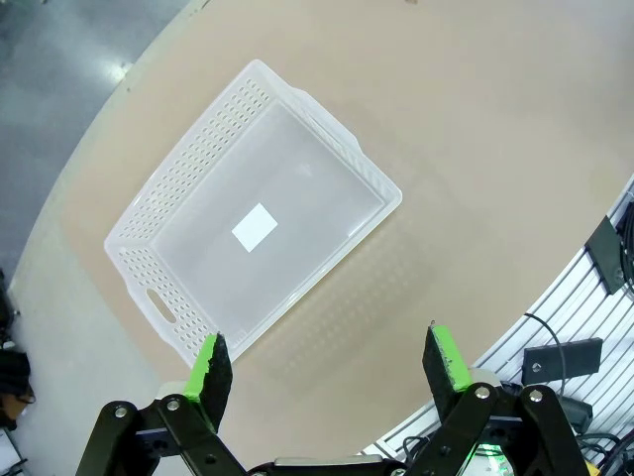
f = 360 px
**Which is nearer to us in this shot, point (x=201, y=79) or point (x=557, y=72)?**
point (x=557, y=72)

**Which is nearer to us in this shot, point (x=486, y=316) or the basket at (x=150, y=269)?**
point (x=486, y=316)

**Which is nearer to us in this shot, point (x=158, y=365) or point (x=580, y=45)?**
point (x=580, y=45)

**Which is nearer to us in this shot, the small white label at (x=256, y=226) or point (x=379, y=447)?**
the small white label at (x=256, y=226)

